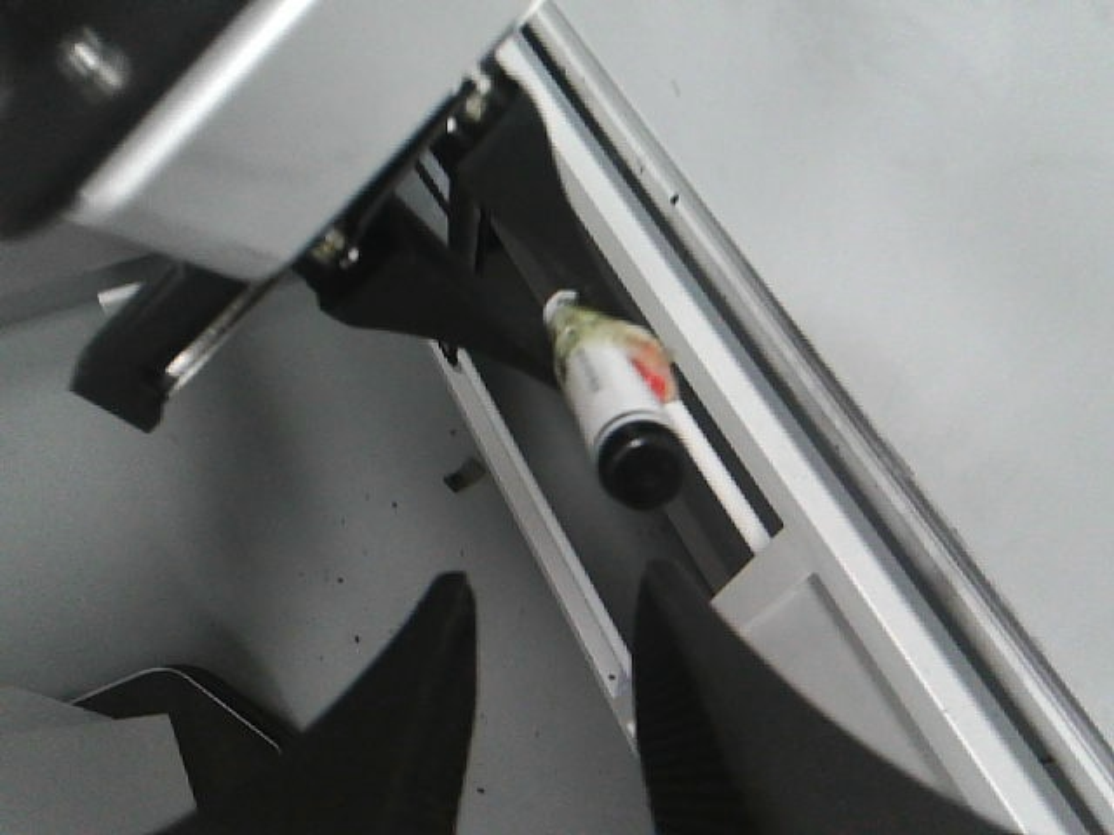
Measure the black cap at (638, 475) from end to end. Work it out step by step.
True span ≈ 1.4 cm
Endpoints: (635, 506), (645, 422)
Apparent span = √((645 − 635)² + (506 − 422)²) = 85 px
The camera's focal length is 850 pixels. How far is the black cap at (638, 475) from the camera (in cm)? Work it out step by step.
Distance = focal length × true span ÷ apparent span = 850 × 1.4 ÷ 85 = 14.0 cm
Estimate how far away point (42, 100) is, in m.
0.087
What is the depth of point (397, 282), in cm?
17.5
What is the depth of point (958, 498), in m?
0.245
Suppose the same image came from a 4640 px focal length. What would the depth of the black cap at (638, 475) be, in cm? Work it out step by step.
Distance = focal length × true span ÷ apparent span = 4640 × 1.4 ÷ 85 = 76.4 cm
